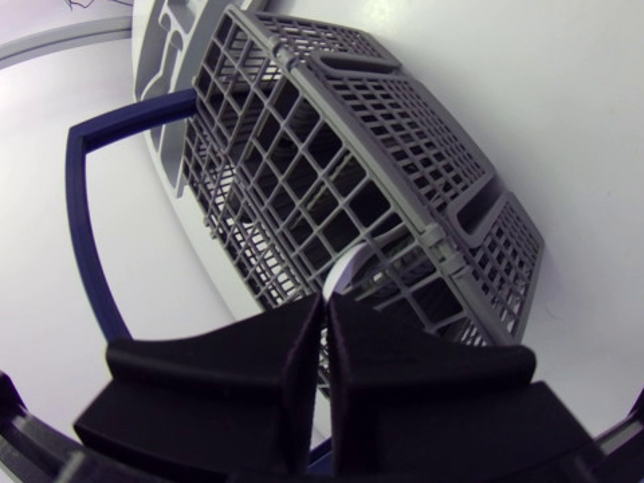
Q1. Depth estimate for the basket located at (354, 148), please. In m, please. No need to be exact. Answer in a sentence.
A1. The photo places the basket located at (354, 148) at a depth of 0.10 m.

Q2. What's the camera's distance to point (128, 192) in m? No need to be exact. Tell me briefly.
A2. The scene depth at point (128, 192) is 0.64 m.

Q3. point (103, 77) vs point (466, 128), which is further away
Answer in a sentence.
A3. Of the pair point (103, 77) and point (466, 128), the one farther out is point (103, 77).

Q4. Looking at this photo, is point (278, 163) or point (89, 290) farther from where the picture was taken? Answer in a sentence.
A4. Of point (278, 163) and point (89, 290), the more distant from the viewpoint is point (278, 163).

